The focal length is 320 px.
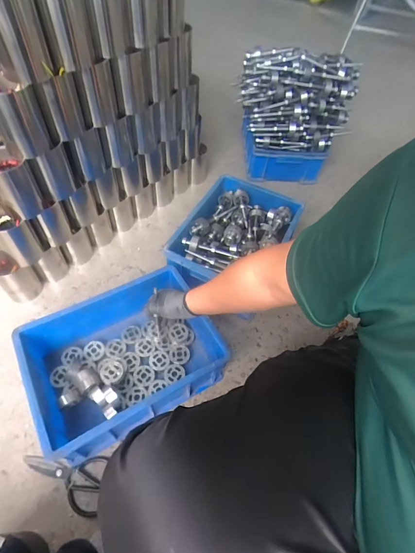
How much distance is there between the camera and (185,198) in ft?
3.952

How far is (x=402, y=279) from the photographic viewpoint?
228 mm

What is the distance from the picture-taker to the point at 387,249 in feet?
0.766

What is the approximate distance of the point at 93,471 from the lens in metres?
0.677

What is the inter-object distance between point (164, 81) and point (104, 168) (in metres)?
0.275

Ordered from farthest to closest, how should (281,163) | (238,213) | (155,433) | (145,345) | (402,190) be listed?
(281,163), (238,213), (145,345), (155,433), (402,190)

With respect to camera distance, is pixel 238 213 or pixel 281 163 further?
pixel 281 163

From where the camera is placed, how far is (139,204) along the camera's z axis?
1.075 m

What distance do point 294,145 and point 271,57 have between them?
1.015 ft

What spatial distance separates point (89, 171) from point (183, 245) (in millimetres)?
317

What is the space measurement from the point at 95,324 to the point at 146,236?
363 mm

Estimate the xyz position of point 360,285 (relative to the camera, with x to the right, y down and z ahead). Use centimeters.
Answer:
(12.4, 0.8, 25.7)

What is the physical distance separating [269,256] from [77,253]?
0.706 metres

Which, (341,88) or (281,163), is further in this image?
(281,163)

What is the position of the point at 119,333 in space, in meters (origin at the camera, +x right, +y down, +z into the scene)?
(-0.246, 0.159, 0.892)

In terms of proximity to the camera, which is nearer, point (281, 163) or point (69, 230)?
point (69, 230)

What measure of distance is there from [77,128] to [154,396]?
2.050ft

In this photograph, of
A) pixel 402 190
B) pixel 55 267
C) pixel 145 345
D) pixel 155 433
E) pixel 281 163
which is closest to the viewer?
pixel 402 190

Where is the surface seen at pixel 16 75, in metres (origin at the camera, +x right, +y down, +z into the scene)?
(-0.351, -0.370, 0.586)

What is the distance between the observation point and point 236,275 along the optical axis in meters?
0.513

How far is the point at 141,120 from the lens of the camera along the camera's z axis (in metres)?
0.845

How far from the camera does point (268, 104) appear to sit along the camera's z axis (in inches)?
41.81

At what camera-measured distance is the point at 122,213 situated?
1.040 meters
